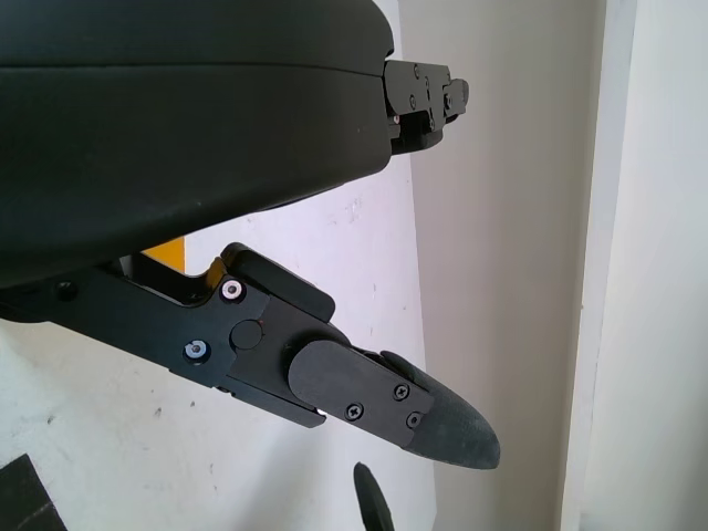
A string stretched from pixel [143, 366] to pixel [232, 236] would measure 9.4 cm.
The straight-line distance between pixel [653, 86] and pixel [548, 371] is 37.0 cm.
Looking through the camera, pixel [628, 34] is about 40.1 cm away.
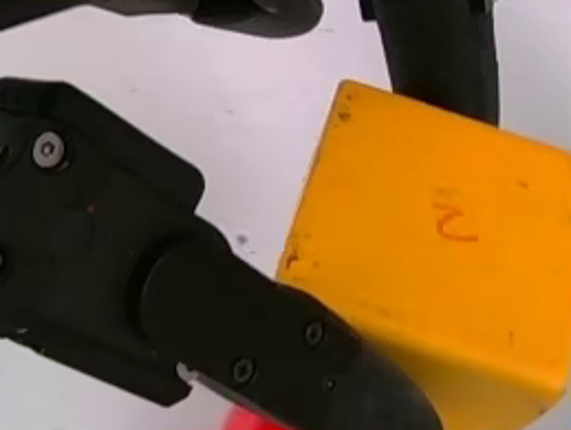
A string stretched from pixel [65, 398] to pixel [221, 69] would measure 12.7 cm.
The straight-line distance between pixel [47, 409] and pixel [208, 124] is 10.7 cm.
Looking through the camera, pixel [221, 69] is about 30.6 cm away.
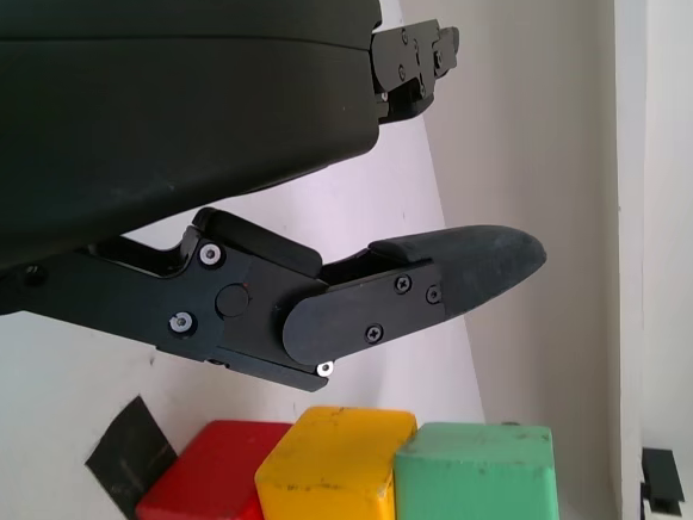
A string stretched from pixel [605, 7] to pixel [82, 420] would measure 54.0 cm.
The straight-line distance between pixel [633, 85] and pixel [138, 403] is 50.9 cm.
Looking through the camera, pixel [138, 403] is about 16.7 cm away.
